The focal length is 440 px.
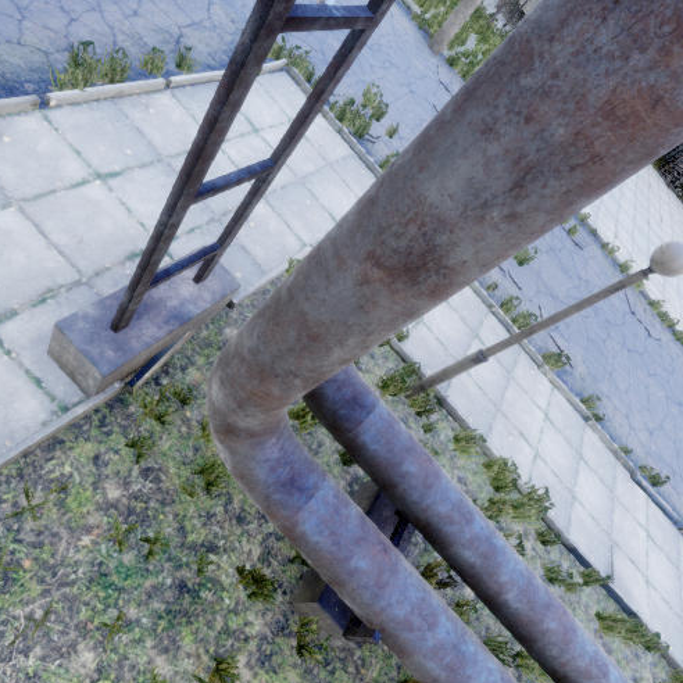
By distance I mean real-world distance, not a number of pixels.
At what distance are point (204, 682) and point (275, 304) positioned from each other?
10.1 ft

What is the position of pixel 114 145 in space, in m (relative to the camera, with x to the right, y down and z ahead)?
(-2.77, -2.37, 5.25)

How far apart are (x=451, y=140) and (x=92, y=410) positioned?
11.9 feet

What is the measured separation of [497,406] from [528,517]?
189cm

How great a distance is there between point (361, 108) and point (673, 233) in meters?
22.6

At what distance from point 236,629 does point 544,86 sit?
13.9 feet

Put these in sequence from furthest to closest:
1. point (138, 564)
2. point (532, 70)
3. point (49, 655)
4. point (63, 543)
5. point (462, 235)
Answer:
point (138, 564) → point (63, 543) → point (49, 655) → point (462, 235) → point (532, 70)

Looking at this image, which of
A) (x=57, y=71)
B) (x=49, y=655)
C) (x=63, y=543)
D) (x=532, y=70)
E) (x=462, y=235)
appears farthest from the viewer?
(x=57, y=71)

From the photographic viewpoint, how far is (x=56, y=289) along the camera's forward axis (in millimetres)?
4009

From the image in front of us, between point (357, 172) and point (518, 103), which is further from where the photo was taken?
point (357, 172)

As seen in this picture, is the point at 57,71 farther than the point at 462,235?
Yes

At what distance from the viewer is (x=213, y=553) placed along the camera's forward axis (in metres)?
3.84

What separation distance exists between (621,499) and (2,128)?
11.1 m

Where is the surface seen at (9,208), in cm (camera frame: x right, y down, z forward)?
(-324, -129, 410)

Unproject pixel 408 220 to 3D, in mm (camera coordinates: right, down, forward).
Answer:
(232, -430, 1624)

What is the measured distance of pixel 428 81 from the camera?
42.7 ft

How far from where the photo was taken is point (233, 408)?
2776 millimetres

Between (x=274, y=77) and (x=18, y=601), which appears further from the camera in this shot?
(x=274, y=77)

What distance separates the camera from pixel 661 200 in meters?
27.4

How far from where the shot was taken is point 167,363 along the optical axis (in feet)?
14.4

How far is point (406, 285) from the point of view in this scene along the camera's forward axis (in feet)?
5.82

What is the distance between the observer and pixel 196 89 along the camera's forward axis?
21.9 ft

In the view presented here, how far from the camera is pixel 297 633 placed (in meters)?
3.98
